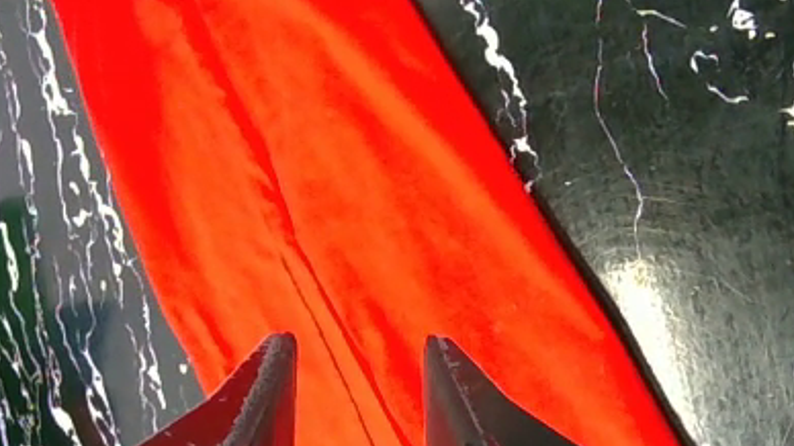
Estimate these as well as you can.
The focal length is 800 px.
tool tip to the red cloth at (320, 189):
22.0cm
